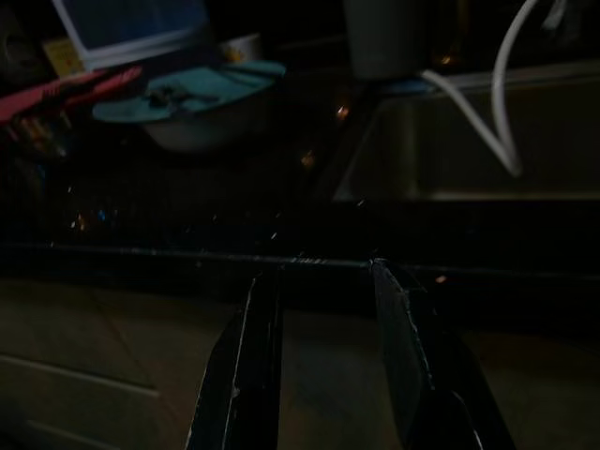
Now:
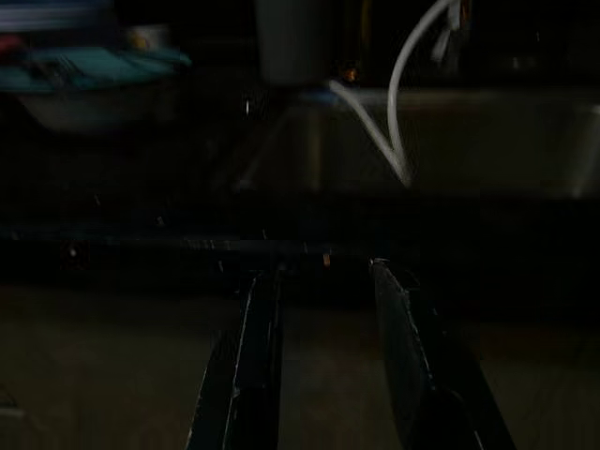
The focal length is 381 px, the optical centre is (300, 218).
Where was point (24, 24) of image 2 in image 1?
[141, 54]
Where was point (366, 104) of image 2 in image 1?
[465, 91]
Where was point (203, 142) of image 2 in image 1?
[302, 151]
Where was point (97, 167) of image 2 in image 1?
[208, 183]
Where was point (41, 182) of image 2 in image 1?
[165, 200]
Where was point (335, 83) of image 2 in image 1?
[430, 73]
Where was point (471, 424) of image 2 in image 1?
on the gripper
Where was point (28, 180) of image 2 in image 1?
[154, 199]
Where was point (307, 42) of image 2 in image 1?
[398, 33]
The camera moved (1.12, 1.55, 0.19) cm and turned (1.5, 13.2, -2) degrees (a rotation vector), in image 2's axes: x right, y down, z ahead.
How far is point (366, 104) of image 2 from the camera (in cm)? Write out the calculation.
In image 1: (465, 91)
Lens distortion: small
Without the rotation = (465, 91) rotated by (-1.5, -13.2, 2) degrees = (372, 114)
Disparity in y = 114 - 104 = 10 px
Pixels from centre = 114 - 218 = -104 px
Depth = (focal length * move down - pixels from centre * move ahead) / disparity = (381 * 1.55 - (-104) * 0.19) / 10 = (590.55 - (-19.76)) / 10 = 610.31 / 10 = 61.0 cm
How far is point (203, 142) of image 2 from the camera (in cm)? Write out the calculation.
In image 1: (302, 151)
Lens distortion: small
Without the rotation = (302, 151) rotated by (-1.5, -13.2, 2) degrees = (215, 158)
Disparity in y = 158 - 142 = 16 px
Pixels from centre = 158 - 218 = -60 px
Depth = (focal length * move down - pixels from centre * move ahead) / disparity = (381 * 1.55 - (-60) * 0.19) / 16 = (590.55 - (-11.4)) / 16 = 601.95 / 16 = 37.6 cm
